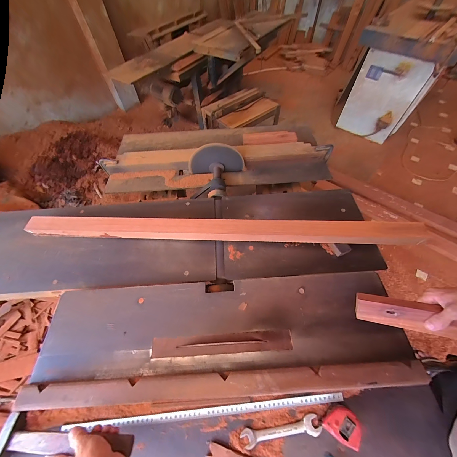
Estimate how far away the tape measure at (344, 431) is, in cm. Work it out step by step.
Edge pixels: (323, 418), (359, 450)
Real size across the line of sight: about 9.7 cm
Apparent size = sqrt((359 - 323)^2 + (450 - 418)^2) = 48 px
Focal length: about 200 px
Distance from the camera = focal length * real size / apparent size = 200 * 9.7 / 48 = 40.4 cm
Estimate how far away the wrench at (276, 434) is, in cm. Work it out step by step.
Edge pixels: (240, 438), (313, 424)
Real size across the line of sight: about 15.2 cm
Apparent size = sqrt((313 - 240)^2 + (438 - 424)^2) = 74 px
Distance from the camera = focal length * real size / apparent size = 200 * 15.2 / 74 = 41.1 cm
